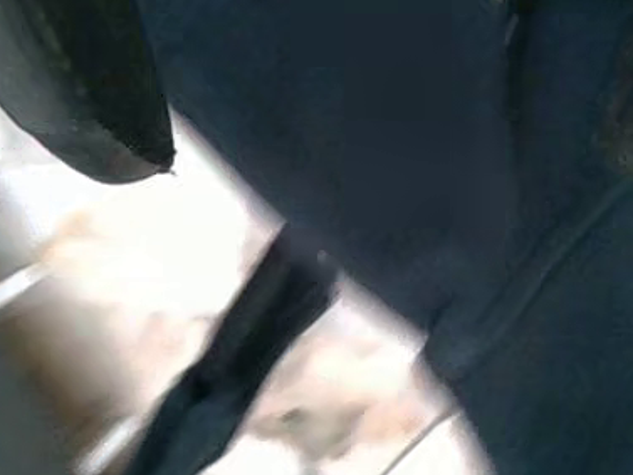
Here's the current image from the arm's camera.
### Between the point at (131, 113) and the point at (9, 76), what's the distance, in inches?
0.8 inches

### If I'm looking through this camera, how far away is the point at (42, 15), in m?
0.062 metres

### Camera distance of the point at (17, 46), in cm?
6.3 centimetres

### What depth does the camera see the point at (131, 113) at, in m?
0.084 metres

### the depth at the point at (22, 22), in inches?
2.4 inches

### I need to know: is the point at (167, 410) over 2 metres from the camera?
no

